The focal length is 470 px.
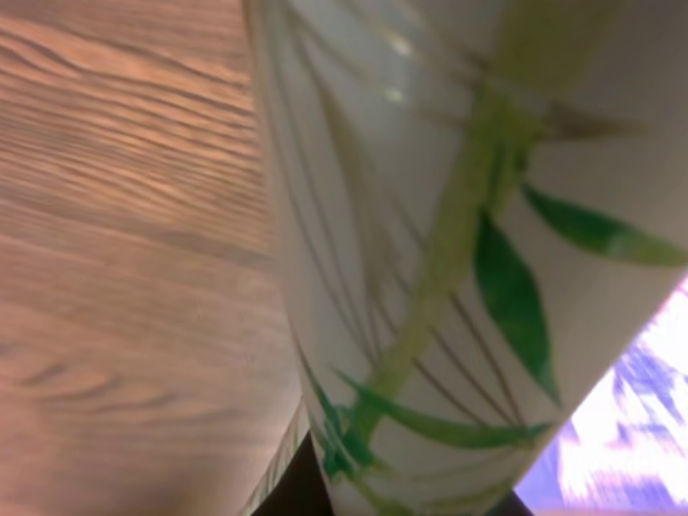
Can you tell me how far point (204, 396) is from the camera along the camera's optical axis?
0.245 metres

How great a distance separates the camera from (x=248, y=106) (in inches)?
7.33

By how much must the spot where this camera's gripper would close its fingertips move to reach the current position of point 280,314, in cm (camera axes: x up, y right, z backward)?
(0.8, -3.6, -12.3)

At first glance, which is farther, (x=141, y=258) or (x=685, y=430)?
(x=141, y=258)

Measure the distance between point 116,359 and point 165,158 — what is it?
0.112m

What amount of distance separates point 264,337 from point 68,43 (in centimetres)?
14.5

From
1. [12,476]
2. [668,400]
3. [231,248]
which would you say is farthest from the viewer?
[12,476]

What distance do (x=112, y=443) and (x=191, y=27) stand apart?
0.735 feet

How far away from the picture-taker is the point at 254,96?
7.15 inches

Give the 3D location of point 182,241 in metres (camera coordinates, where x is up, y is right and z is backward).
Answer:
(0.007, -0.072, -0.215)

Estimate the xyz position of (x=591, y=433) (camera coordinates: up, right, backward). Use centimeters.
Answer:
(-5.8, 8.2, -14.6)

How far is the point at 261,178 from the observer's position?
196 millimetres

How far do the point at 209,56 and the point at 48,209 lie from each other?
0.107m

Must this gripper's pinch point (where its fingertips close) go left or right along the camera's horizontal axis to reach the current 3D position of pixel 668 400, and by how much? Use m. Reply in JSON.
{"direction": "right", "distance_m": 0.094}

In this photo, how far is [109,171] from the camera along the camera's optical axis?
0.685ft

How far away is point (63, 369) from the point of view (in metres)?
0.257

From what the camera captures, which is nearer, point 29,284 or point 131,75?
point 131,75

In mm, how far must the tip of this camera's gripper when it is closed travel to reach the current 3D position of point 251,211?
129

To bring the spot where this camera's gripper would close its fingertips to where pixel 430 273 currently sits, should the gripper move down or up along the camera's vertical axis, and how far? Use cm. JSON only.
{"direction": "up", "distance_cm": 2.7}

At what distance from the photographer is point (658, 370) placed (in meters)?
0.134

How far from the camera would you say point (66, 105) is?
20.2 cm

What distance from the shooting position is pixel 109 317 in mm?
238

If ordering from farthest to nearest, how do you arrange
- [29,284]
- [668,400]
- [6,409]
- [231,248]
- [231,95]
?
[6,409] → [29,284] → [231,248] → [231,95] → [668,400]

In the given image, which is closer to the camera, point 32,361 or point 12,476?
point 32,361

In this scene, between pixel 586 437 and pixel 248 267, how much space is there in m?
0.150

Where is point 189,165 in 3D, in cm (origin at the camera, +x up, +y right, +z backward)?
(3.9, -6.4, -20.1)

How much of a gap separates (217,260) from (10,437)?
18.6cm
